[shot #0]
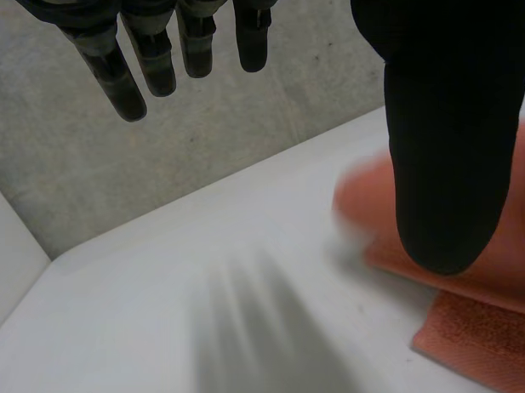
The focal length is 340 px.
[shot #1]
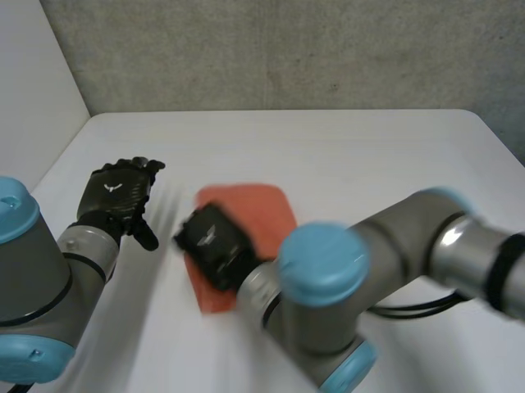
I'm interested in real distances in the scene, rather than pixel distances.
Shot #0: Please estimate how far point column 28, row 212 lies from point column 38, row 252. approximately 0.079 m
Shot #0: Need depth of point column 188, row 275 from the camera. approximately 0.401 m
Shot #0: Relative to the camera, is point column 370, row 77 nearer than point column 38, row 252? no
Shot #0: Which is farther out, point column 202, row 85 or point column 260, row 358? point column 202, row 85
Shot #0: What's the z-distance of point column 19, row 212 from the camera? approximately 0.638 m
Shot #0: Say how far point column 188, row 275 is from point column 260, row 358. approximately 0.176 m
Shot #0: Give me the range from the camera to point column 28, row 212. approximately 0.644 m
